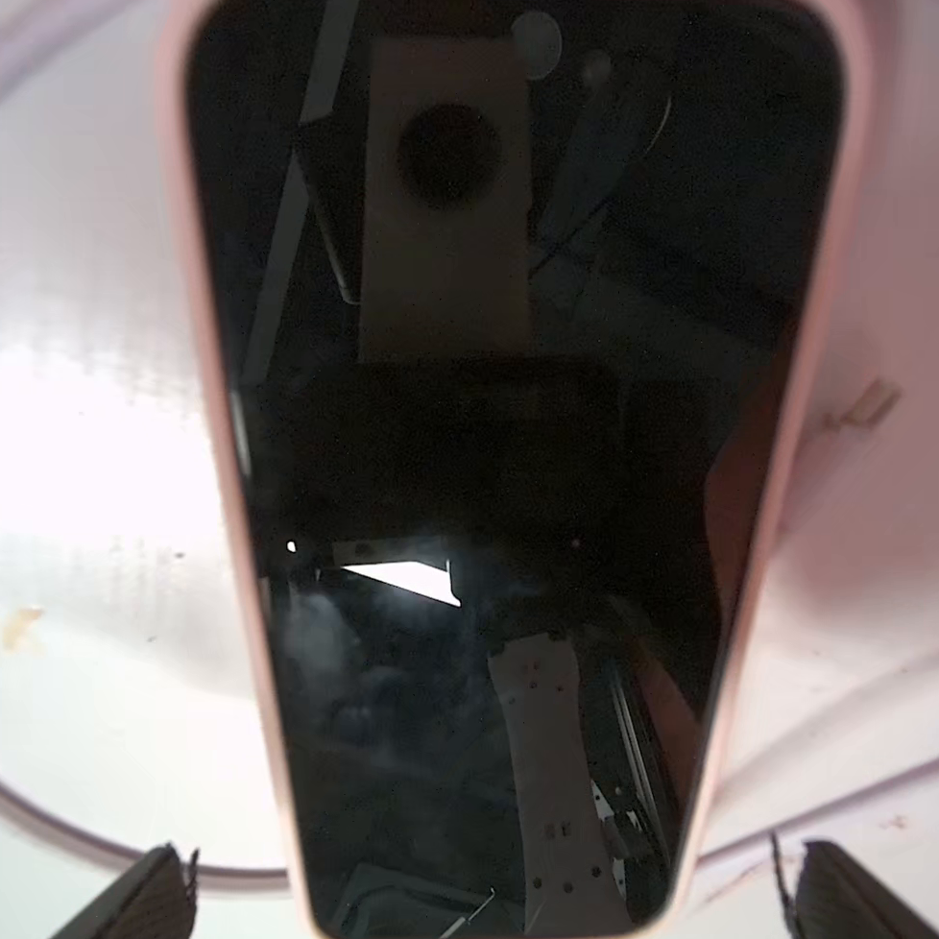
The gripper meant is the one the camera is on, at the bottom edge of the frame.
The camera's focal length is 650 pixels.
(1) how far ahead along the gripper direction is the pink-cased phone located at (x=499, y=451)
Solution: That'd be 1.9 cm.
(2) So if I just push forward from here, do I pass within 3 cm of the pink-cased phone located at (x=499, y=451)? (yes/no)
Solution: No
